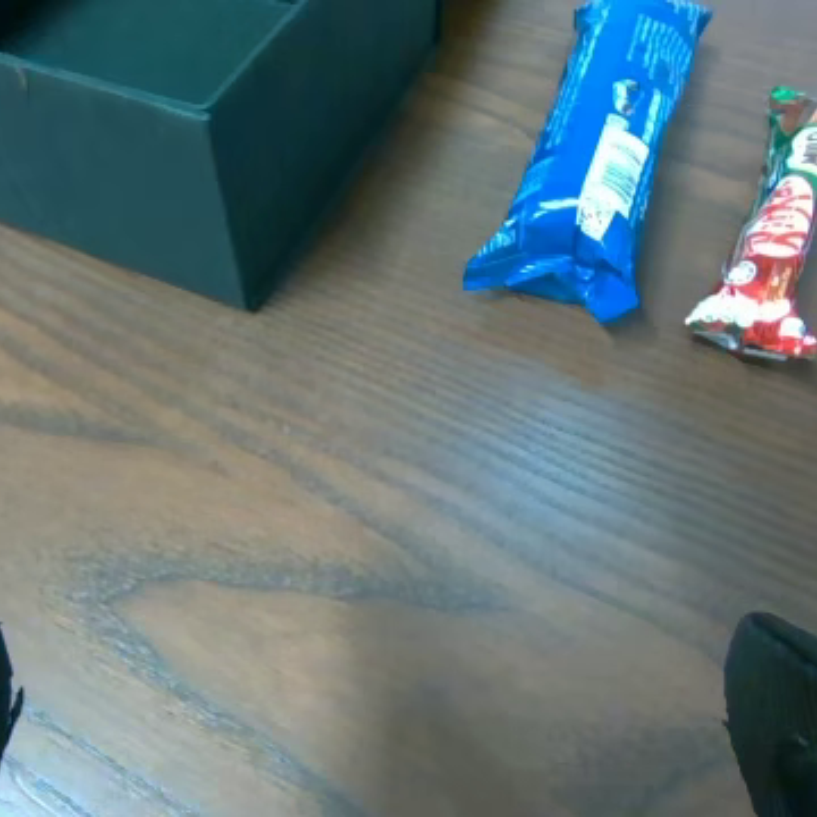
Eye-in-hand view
Q: In which direction, left or right, would the red-green bar near (784, 228) travel across the frame if it were brought toward the middle?
A: Left
Q: Would pushing the red-green bar near (784, 228) toward the gripper mean moving it rightward in the camera's view?
A: No
